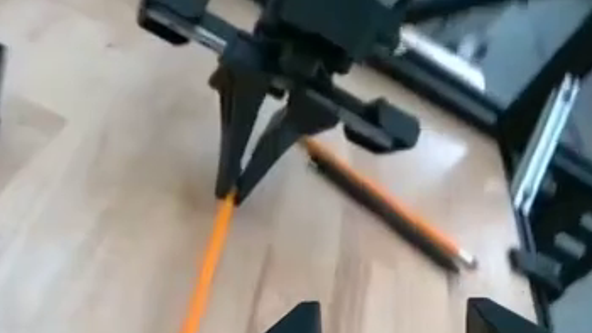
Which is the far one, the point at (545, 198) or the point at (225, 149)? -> The point at (545, 198).
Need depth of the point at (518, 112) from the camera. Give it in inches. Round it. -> About 23 in.
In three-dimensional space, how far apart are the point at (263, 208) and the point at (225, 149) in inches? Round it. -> About 2 in.
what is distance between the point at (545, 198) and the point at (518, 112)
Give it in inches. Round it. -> About 5 in.
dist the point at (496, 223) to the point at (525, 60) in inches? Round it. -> About 8 in.
